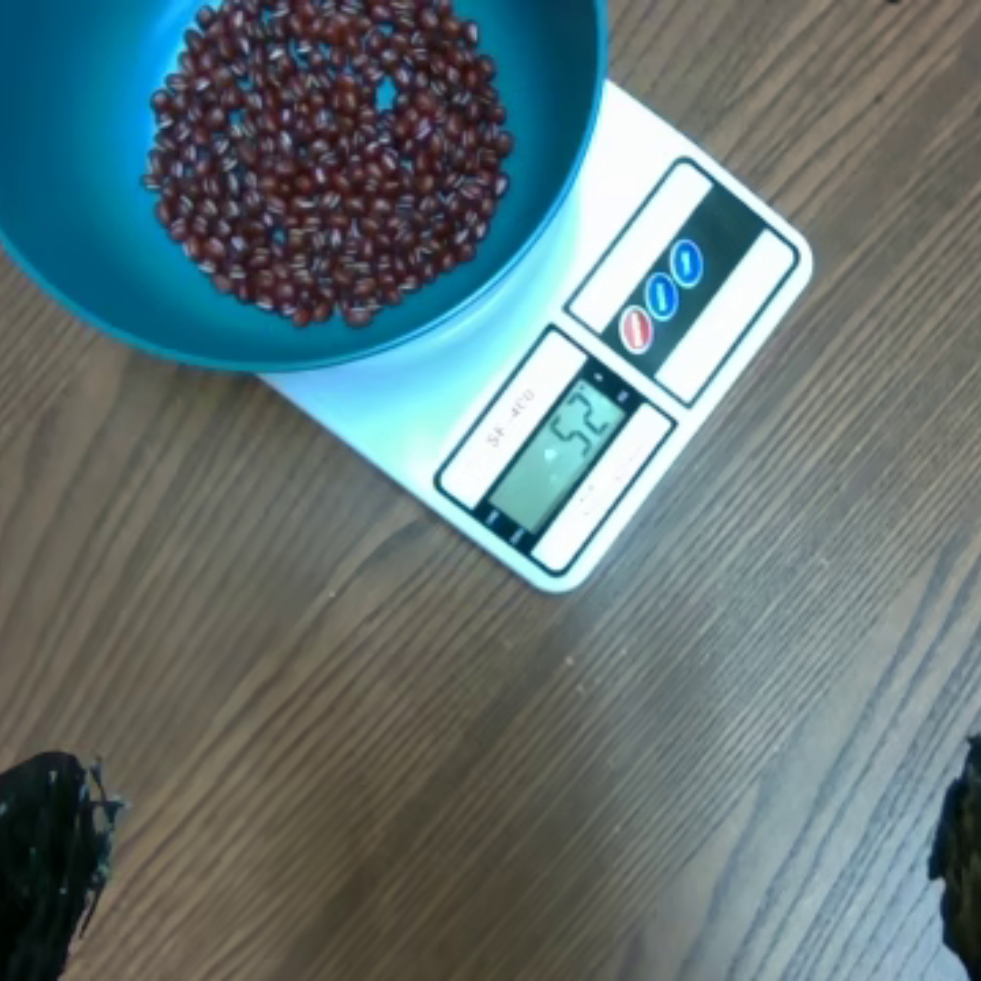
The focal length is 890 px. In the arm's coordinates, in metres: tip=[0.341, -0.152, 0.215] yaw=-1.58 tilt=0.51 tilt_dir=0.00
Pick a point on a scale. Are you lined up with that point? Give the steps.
Scale: pixel (530, 418)
Going straight down, the gripper lands at: (528, 620)
Error right in the picture ≈ -0.001 m
Error up in the picture ≈ 0.069 m
Picture right, in the arm's axes = (cos(yaw), sin(yaw)) = (cos(-1.58), sin(-1.58)) = (-0.009, -1.000)
Picture up, in the arm's axes = (-sin(yaw), cos(yaw)) = (1.000, -0.009)
Move = error right × picture right + error up × picture up = -0.001 × (-0.009, -1.000) + 0.069 × (1.000, -0.009) = (0.069, 0.000) m
Target = tip + move = (0.341, -0.152) + (0.069, 0.000) = (0.410, -0.152) m
Distance to move = √(0.069² + 0.000²) = 0.069 m
Lined up (within 0.02 m)? 0.069 ≥ 0.02, so no
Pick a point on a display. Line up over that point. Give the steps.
Display: pixel (584, 423)
Going straight down, the gripper lands at: (528, 620)
Error right in the picture ≈ 0.017 m
Error up in the picture ≈ 0.068 m
Picture right, in the arm's axes = (cos(yaw), sin(yaw)) = (cos(-1.58), sin(-1.58)) = (-0.009, -1.000)
Picture up, in the arm's axes = (-sin(yaw), cos(yaw)) = (1.000, -0.009)
Move = error right × picture right + error up × picture up = 0.017 × (-0.009, -1.000) + 0.068 × (1.000, -0.009) = (0.068, -0.018) m
Target = tip + move = (0.341, -0.152) + (0.068, -0.018) = (0.409, -0.170) m
Distance to move = √(0.068² + (-0.018)²) = 0.070 m
Lined up before moving (within 0.02 m)? 0.070 ≥ 0.02, so no
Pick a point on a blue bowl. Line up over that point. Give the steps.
Blue bowl: pixel (50, 66)
Going straight down, the gripper lands at: (528, 620)
Error right in the picture ≈ -0.140 m
Error up in the picture ≈ 0.163 m
Picture right, in the arm's axes = (cos(yaw), sin(yaw)) = (cos(-1.58), sin(-1.58)) = (-0.009, -1.000)
Picture up, in the arm's axes = (-sin(yaw), cos(yaw)) = (1.000, -0.009)
Move = error right × picture right + error up × picture up = -0.140 × (-0.009, -1.000) + 0.163 × (1.000, -0.009) = (0.164, 0.139) m
Target = tip + move = (0.341, -0.152) + (0.164, 0.139) = (0.505, -0.013) m
Distance to move = √(0.164² + 0.139²) = 0.215 m
Lined up before moving (within 0.02 m)? 0.215 ≥ 0.02, so no
